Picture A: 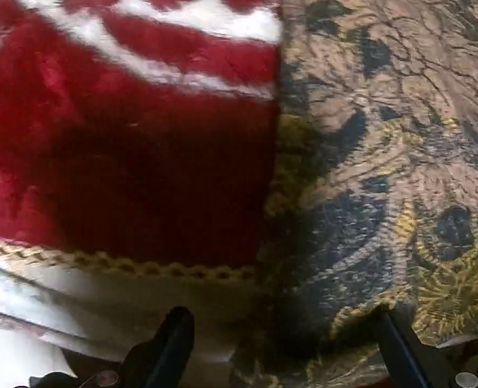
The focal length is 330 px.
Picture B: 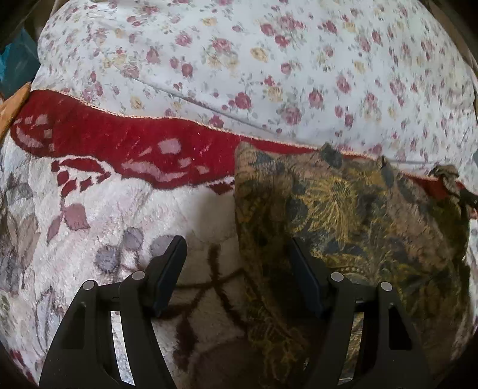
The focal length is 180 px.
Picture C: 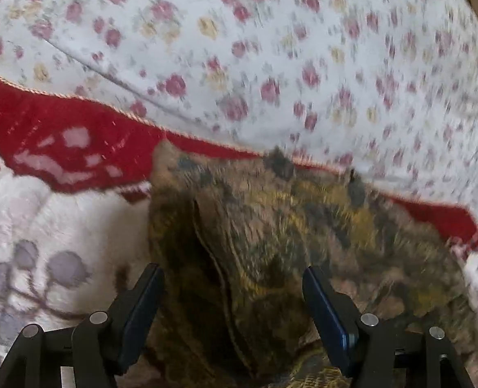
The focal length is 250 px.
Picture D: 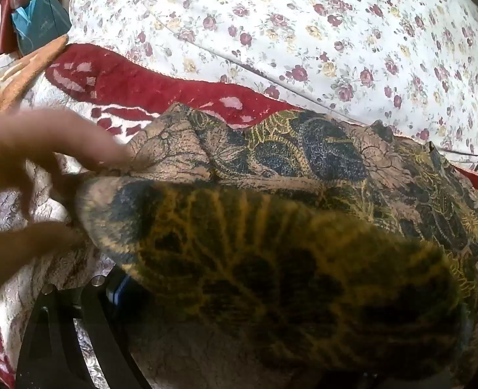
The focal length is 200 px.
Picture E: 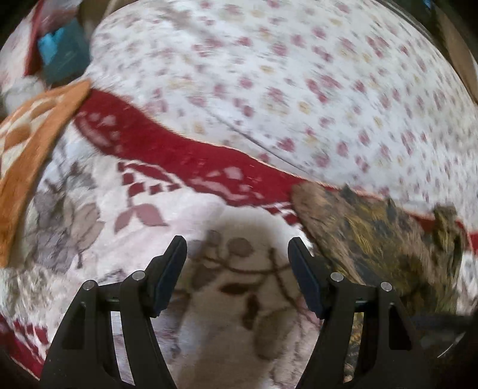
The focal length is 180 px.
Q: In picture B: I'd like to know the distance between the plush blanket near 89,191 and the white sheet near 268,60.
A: 28.8 centimeters or so.
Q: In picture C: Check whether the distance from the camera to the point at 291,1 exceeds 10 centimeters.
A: Yep.
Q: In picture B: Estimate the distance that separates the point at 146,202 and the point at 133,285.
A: 9.9 centimeters or so.
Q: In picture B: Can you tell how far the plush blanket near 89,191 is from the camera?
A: 16.2 centimeters from the camera.
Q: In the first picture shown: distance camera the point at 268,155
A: Close to 12.1 centimeters.
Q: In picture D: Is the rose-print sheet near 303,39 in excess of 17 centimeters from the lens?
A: Yep.
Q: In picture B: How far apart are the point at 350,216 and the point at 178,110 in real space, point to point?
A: It comes to 26.1 centimeters.
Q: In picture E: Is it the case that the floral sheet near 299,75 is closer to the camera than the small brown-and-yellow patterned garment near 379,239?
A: Nope.
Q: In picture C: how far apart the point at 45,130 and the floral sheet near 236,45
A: ~22.1 centimeters
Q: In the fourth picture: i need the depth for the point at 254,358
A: 7.0 centimeters, roughly.
